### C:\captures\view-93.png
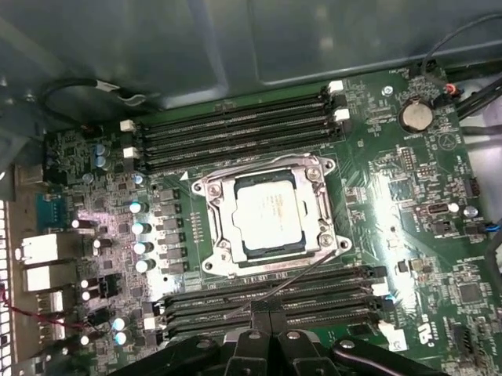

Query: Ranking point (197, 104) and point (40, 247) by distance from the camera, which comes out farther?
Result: point (197, 104)
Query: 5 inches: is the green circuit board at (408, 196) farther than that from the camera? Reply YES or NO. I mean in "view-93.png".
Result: YES
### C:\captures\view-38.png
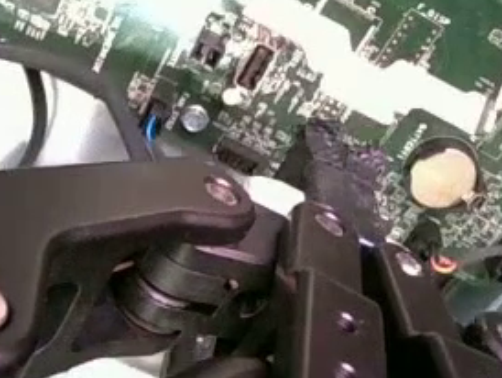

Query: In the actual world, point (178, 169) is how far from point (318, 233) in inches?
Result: 1.0 inches
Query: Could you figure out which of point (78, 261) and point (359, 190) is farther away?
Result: point (359, 190)
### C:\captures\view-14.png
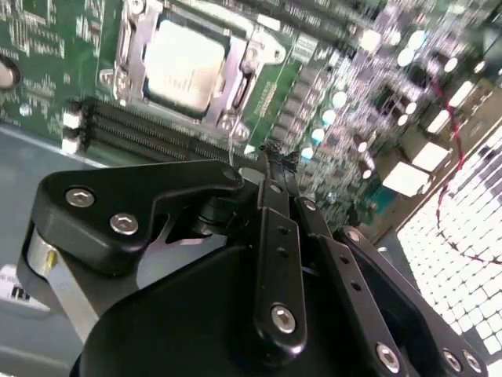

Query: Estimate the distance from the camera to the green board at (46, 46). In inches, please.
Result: 7.5 inches
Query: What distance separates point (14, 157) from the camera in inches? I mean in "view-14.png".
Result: 8.1 inches
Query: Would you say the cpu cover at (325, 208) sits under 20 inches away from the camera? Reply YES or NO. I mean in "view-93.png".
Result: YES
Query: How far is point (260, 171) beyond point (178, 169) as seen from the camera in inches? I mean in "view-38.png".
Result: 4.1 inches
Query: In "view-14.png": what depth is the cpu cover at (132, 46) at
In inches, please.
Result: 7.1 inches
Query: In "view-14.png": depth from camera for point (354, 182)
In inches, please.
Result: 9.0 inches
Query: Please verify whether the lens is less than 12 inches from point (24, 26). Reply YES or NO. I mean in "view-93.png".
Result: YES
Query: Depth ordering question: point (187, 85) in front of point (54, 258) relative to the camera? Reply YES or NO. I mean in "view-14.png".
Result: NO
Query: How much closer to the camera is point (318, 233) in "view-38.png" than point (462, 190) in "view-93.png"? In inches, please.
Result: 3.7 inches
